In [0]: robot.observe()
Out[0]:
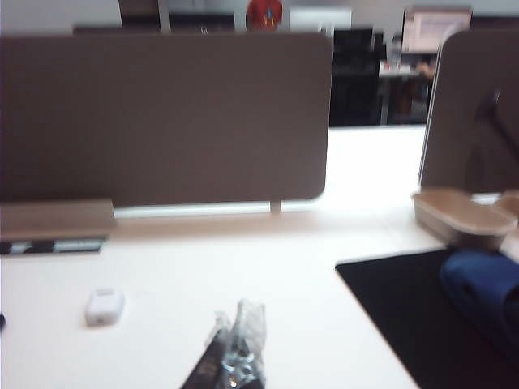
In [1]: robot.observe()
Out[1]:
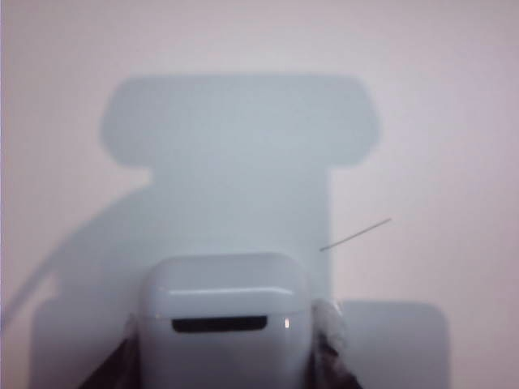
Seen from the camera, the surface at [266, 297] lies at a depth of 8.5 centimeters.
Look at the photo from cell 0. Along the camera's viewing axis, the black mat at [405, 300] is 51.2 centimeters out.
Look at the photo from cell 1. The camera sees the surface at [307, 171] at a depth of 11.1 centimeters.
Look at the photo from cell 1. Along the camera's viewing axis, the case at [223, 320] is 8.4 centimeters out.
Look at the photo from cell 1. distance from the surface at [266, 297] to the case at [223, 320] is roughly 1.1 centimeters
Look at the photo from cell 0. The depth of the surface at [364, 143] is 129.5 centimeters.
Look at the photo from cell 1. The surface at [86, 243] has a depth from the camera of 11.0 centimeters.
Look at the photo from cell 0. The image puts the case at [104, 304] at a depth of 48.4 centimeters.
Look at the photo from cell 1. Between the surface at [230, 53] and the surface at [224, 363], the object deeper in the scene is the surface at [230, 53].
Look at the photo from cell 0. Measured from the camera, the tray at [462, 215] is 72.3 centimeters away.
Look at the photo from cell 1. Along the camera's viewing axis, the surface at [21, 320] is 10.7 centimeters out.
